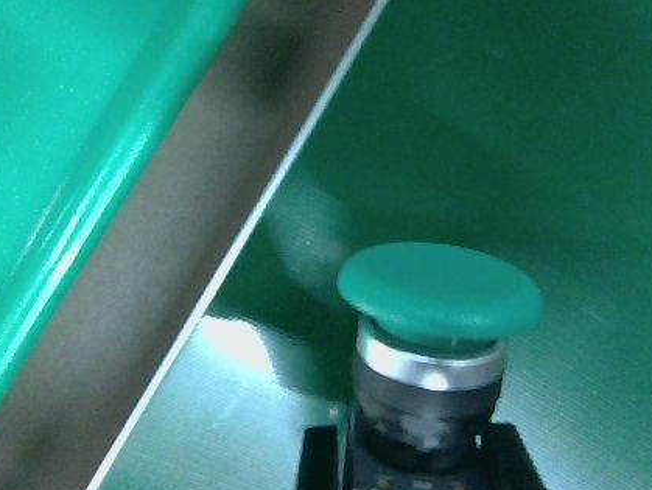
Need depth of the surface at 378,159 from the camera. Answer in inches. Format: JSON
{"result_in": 6.3}
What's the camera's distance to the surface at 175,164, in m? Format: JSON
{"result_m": 0.228}
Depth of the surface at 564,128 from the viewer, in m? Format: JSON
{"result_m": 0.159}
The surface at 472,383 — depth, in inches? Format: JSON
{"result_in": 5.1}
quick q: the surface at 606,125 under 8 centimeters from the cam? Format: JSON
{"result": false}
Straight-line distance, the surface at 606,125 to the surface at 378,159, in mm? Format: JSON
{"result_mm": 52}
